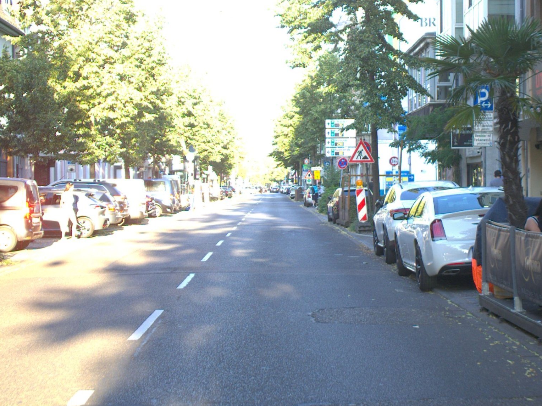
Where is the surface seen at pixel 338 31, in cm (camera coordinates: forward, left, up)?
(4253, -237, 597)

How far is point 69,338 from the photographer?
12387 mm

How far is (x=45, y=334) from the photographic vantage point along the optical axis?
12675mm

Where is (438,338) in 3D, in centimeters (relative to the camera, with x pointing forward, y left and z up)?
(1240, -171, -138)

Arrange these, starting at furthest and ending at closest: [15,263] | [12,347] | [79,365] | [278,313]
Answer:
[15,263]
[278,313]
[12,347]
[79,365]

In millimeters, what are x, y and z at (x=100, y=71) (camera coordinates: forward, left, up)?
(50094, 7016, 5372)

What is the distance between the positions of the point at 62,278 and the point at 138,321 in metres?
7.30

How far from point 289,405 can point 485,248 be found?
738 centimetres

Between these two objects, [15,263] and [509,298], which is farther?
[15,263]

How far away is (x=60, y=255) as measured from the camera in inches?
1095

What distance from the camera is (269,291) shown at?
17.7m

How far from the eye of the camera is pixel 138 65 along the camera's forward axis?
5059 cm

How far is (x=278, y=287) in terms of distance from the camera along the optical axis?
60.6 feet

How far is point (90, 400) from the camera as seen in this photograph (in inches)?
343

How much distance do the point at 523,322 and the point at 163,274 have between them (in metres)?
9.35

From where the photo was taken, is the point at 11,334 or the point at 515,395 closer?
the point at 515,395

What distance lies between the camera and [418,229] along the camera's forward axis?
1964cm

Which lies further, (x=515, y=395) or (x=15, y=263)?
(x=15, y=263)

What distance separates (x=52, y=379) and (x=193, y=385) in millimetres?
1180

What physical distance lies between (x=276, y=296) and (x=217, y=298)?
83cm

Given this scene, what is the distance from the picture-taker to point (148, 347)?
459 inches

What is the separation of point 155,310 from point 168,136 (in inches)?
2488

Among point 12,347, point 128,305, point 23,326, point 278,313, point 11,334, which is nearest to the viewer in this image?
point 12,347
